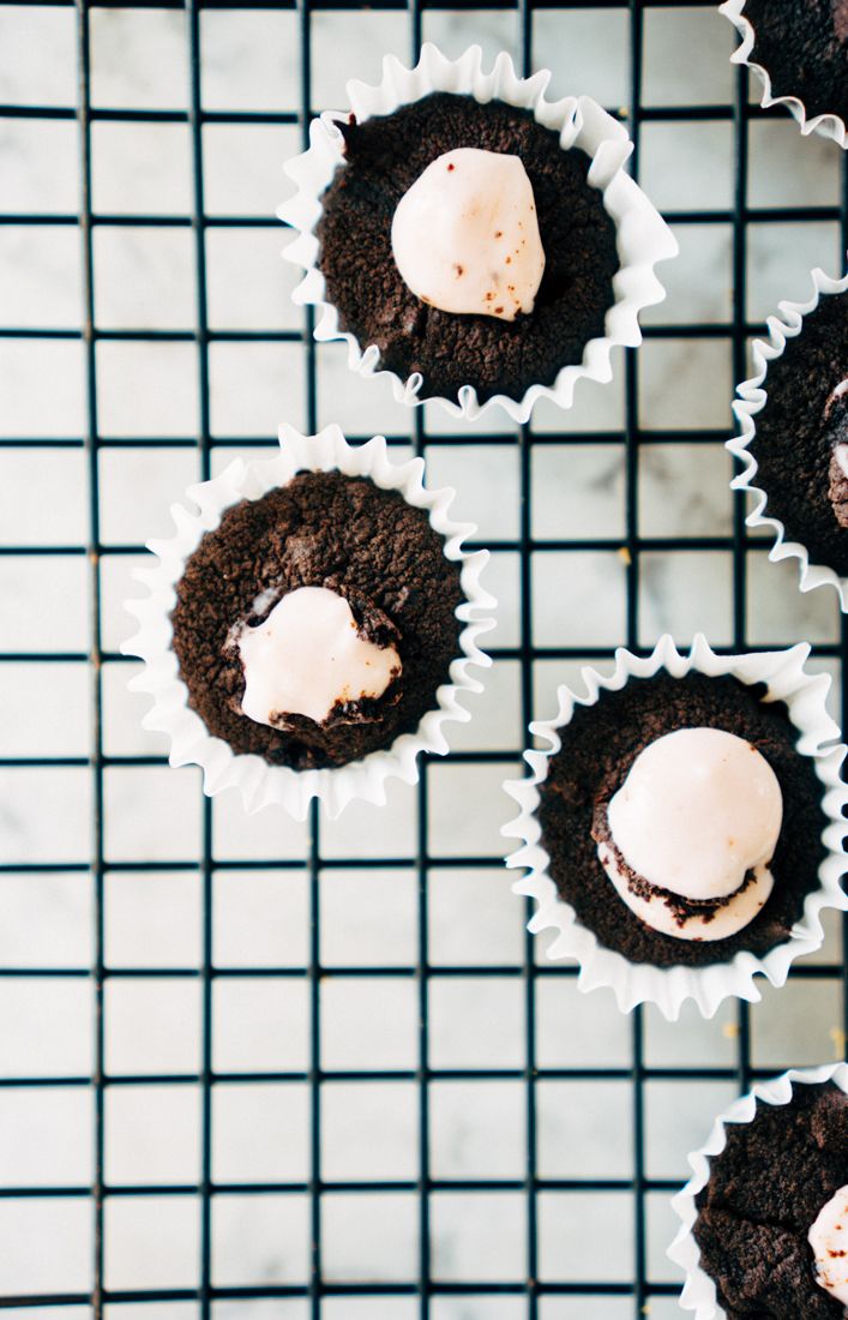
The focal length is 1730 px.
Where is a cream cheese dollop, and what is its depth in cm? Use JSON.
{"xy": [696, 832], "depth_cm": 21.3}
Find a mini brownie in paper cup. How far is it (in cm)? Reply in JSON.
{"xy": [473, 234], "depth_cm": 21.2}
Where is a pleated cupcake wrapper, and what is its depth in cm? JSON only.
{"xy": [570, 130], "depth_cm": 22.1}
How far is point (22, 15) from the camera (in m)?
0.244
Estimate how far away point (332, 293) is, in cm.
22.3
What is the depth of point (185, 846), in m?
0.253
